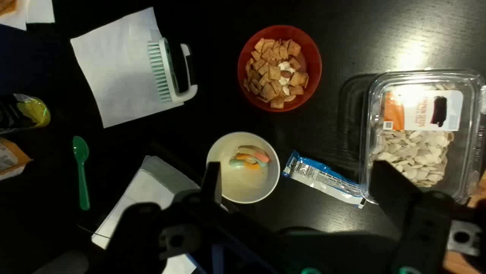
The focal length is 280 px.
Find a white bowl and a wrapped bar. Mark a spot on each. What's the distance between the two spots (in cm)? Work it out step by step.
White bowl: pixel (246, 192), depth ≈ 45.8 cm
Wrapped bar: pixel (326, 179), depth ≈ 45.9 cm
Gap in the image plane ≈ 13.3 cm
Depth gap = 45.9 − 45.8 = 0.1 cm
Distance = √(gap in the image plane² + depth gap²) = √(13.3² + 0.1²) = 13.3 cm
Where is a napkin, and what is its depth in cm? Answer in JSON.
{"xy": [114, 64], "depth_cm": 50.3}
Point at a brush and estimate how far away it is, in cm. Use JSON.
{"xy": [167, 72], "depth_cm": 44.9}
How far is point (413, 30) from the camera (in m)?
0.400
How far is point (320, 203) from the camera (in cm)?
48.3
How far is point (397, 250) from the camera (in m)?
0.077
